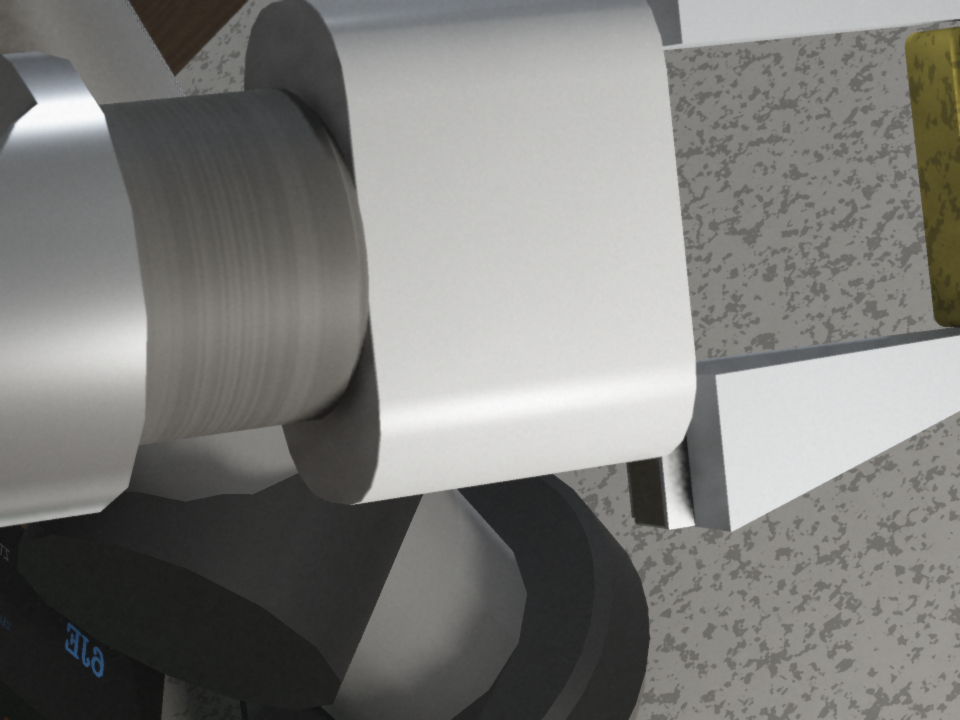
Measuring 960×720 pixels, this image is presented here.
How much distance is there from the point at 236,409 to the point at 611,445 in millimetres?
68

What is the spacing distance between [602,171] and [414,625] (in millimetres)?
399

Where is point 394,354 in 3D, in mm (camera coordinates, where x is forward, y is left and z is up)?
(518, 14, 1)

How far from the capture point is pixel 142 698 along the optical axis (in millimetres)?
1040

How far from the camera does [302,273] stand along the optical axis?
1.661 feet

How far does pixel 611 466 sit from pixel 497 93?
0.502 meters

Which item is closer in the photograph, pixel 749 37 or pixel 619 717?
pixel 749 37

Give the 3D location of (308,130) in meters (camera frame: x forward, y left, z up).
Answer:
(0.516, 0.028, 0.037)

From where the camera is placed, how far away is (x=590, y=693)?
938 millimetres

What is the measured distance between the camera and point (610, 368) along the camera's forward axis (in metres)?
0.535

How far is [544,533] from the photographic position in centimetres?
97.0

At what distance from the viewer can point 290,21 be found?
0.532 m

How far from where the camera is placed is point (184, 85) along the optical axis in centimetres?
122.1

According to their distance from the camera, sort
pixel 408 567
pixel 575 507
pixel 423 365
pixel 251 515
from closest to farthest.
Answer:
pixel 423 365
pixel 251 515
pixel 408 567
pixel 575 507

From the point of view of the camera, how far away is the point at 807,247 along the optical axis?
3.385ft

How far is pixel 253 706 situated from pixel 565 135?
485 millimetres

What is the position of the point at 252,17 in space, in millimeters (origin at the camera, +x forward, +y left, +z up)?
(1224, 87, 132)

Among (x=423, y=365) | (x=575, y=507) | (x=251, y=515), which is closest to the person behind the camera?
(x=423, y=365)

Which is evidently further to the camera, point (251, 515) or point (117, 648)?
point (117, 648)

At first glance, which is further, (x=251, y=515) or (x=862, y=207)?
(x=862, y=207)

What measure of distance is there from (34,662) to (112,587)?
0.121 meters

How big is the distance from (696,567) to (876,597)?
0.063 meters

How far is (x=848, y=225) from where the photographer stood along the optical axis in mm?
1029
